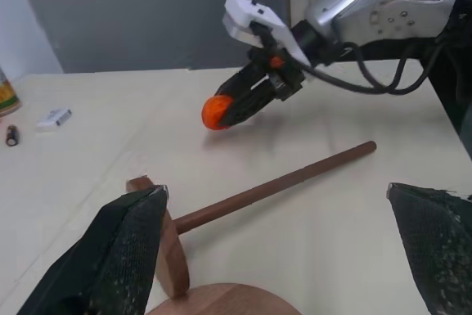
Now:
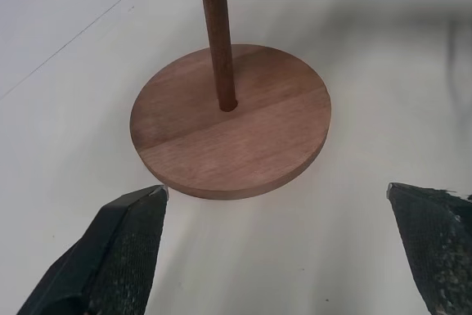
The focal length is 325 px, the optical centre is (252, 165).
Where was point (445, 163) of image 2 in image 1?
out of view
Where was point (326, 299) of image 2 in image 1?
out of view
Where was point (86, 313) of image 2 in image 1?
on the gripper
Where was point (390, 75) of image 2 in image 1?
[381, 289]
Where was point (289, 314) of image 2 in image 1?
out of view
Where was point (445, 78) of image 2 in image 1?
hidden
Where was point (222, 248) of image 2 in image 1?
out of view
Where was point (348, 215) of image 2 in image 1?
out of view
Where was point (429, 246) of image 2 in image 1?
on the gripper
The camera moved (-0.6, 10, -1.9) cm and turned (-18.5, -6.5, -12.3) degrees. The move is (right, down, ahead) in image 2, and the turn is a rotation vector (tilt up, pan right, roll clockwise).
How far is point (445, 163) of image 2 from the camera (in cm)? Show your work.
In image 1: out of view, so can't triangulate
Depth by eye: about 19.7 cm
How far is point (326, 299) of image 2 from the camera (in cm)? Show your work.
In image 1: out of view, so can't triangulate
Depth by eye: about 15.9 cm
